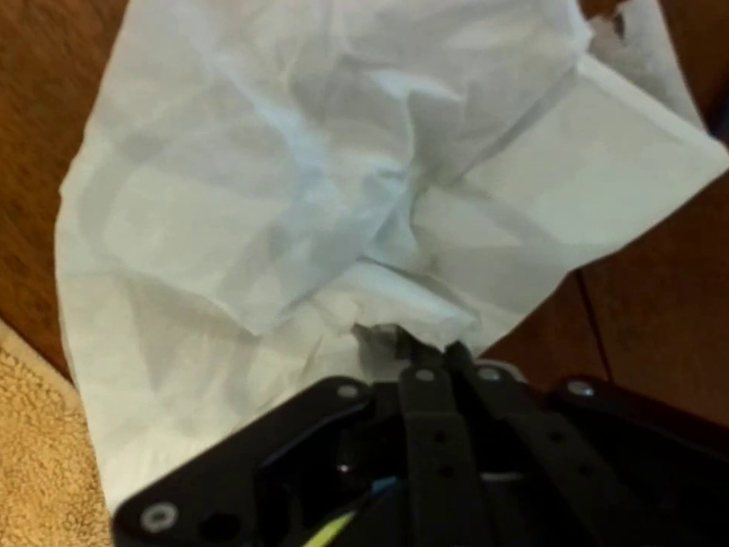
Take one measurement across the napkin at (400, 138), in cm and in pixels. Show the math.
Actual size ≈ 16.2 cm
Opposite edges: (57, 282), (665, 27)
Size in the image = √((665 - 57)² + (282 - 27)²) = 659 px
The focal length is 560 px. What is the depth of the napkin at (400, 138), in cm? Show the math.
Depth = focal length × actual size / size in the image = 560 × 16.2 / 659 = 13.8 cm
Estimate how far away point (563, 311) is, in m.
0.170
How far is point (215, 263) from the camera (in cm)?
13.9
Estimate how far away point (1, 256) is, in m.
0.149
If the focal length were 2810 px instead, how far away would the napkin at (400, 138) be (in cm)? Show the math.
Depth = focal length × actual size / size in the image = 2810 × 16.2 / 659 = 69.1 cm
